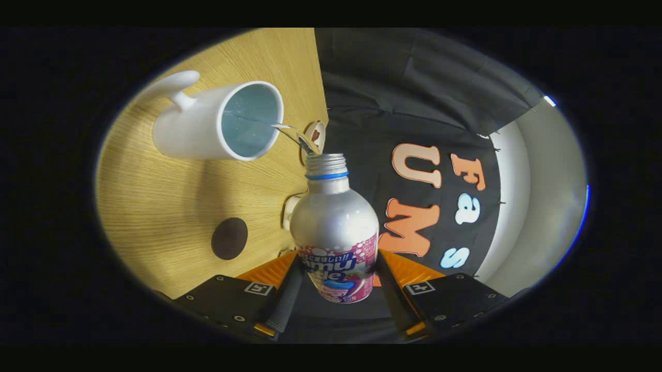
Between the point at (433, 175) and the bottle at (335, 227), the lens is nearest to the bottle at (335, 227).
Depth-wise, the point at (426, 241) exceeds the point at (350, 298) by 57.3 cm.
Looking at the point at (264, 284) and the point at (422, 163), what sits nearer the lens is the point at (264, 284).
